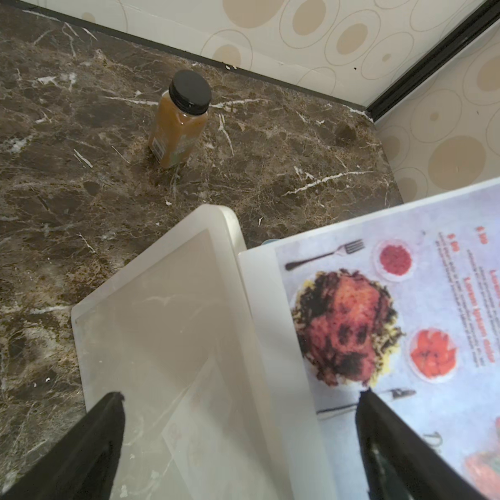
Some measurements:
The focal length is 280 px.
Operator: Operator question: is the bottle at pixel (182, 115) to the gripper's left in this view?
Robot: Yes.
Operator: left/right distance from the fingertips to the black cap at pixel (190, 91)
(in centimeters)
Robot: From here, 4.9 centimeters left.
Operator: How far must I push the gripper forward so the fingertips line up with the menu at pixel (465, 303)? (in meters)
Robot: The menu at pixel (465, 303): 0.021 meters.
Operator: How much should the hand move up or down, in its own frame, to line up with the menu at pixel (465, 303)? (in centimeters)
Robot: Move 2.5 centimeters up.
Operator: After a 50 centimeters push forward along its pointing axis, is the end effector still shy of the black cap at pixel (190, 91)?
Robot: No.
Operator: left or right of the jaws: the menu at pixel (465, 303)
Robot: Confirmed: right.
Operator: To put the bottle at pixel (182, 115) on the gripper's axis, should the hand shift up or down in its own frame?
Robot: It's up in the gripper's frame.
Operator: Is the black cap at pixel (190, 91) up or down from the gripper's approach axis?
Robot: It's up.
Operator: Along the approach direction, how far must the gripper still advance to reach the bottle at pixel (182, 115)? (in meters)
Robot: Still 0.258 meters.
